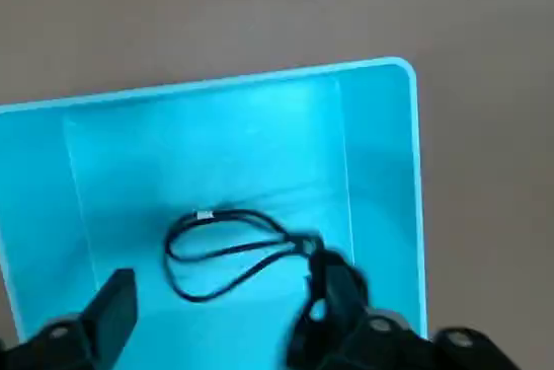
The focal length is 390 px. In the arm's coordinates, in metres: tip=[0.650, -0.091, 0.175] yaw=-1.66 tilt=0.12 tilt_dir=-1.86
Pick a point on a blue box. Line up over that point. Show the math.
Blue box: at (86, 178)
Spot straight below the gripper: (221, 178)
Offset right in the image ≈ -0.104 m
Offset up in the image ≈ 0.003 m
Image right, in the arm's axes = (cos(yaw), sin(yaw)) = (cos(-1.66), sin(-1.66)) = (-0.089, -0.996)
Image up, in the arm's axes = (-sin(yaw), cos(yaw)) = (0.996, -0.089)
Move = offset right × image right + offset up × image up = -0.104 × (-0.089, -0.996) + 0.003 × (0.996, -0.089) = (0.012, 0.103) m
Goal = tip + move = (0.650, -0.091) + (0.012, 0.103) = (0.662, 0.012) m
Length of the move = √(0.012² + 0.103²) = 0.104 m
Lined up already (within 0.02 m)? 0.104 ≥ 0.02, so no
